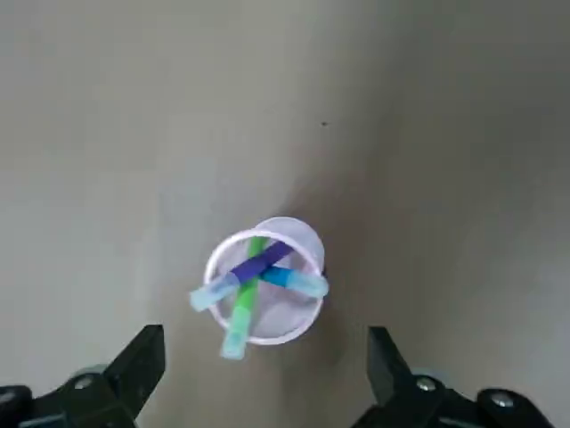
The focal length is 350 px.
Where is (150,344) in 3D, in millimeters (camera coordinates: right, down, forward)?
(-50, 46, 127)

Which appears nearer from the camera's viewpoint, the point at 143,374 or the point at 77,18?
the point at 143,374

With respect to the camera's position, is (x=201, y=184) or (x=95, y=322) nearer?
(x=201, y=184)

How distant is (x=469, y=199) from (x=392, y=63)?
0.464ft

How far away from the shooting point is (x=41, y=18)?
0.355 m

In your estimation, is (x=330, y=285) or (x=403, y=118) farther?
(x=330, y=285)

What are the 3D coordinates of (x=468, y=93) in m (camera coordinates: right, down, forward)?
(0.160, -0.110, 0.301)

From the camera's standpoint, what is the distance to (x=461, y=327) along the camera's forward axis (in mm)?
333

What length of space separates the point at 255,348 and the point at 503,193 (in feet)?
0.946

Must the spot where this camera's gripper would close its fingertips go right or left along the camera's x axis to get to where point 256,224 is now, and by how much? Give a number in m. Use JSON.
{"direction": "left", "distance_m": 0.023}

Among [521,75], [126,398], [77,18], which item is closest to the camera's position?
[126,398]

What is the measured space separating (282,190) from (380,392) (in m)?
0.242

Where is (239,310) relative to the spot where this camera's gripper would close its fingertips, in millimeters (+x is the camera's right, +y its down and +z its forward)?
(-27, 17, 101)

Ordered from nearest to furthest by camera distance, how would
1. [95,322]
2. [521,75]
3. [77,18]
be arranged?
[521,75] → [77,18] → [95,322]

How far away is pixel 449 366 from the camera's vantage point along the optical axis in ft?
1.117

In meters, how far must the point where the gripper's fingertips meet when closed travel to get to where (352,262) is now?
0.199

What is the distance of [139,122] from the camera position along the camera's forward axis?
1.167 ft

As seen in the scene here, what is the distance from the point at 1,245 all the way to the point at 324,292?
15.72 inches

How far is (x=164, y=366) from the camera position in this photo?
0.142 metres

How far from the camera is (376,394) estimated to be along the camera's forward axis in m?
0.126

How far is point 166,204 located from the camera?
1.198 feet

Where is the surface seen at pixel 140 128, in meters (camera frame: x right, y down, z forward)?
(-0.152, -0.093, 0.357)

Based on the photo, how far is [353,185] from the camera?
330mm

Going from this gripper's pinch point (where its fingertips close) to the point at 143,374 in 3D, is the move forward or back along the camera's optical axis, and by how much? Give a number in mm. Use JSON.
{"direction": "back", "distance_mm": 35}

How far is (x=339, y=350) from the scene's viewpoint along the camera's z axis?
0.357 meters

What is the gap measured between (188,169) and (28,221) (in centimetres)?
20.9

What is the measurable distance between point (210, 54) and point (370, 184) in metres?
0.198
